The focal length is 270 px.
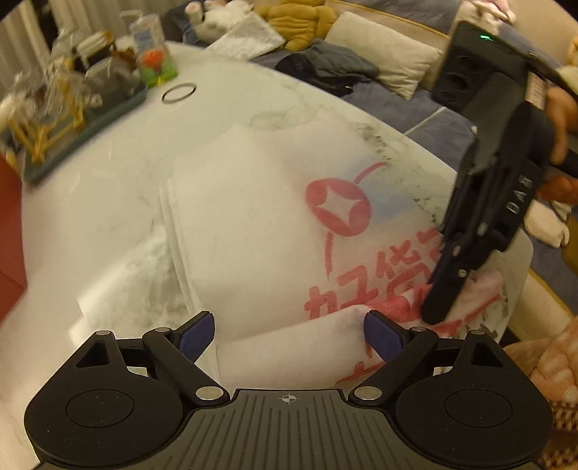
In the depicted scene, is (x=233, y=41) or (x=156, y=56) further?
(x=233, y=41)

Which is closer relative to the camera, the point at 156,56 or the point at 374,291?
the point at 374,291

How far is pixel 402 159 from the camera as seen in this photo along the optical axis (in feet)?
0.794

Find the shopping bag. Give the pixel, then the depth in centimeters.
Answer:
(260,203), 20.7 centimeters

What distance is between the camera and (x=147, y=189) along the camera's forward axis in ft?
0.770

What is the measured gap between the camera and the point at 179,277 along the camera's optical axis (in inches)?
7.49

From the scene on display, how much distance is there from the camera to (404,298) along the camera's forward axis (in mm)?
159

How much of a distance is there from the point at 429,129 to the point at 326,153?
0.740m

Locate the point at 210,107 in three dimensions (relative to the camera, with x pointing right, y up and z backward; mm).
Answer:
(-100, 181, -297)

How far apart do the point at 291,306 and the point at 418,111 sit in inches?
37.57

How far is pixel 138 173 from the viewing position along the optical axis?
0.810 feet

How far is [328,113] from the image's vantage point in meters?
0.280

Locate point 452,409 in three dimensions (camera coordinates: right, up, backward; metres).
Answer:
(0.041, -0.040, -0.050)

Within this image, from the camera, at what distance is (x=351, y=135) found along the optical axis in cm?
25.9

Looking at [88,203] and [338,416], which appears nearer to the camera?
[338,416]

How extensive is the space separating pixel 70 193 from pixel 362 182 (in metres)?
0.332

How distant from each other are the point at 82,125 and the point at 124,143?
0.127 metres

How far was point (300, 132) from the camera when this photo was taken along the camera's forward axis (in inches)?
10.30

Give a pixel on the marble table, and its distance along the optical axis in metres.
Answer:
(108, 188), 0.240 metres
